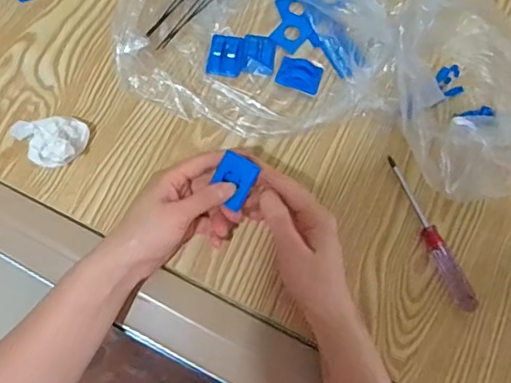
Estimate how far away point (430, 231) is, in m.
0.48
